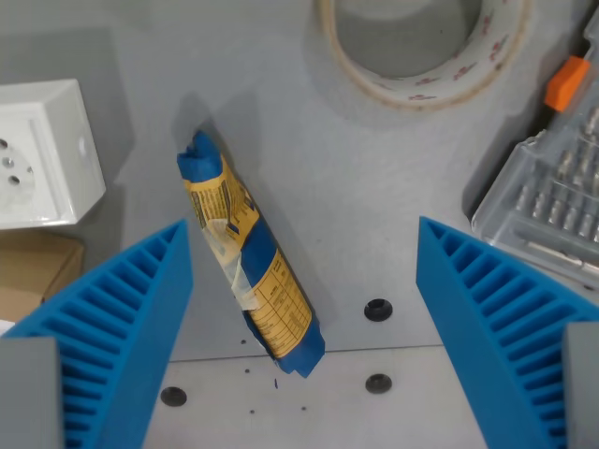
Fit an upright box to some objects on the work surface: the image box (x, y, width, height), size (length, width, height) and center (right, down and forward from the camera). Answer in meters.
blue yellow wrapped package: [178, 131, 147, 246]; [0.147, 0.031, 0.039]; [-0.026, 0.020, 0.318] m

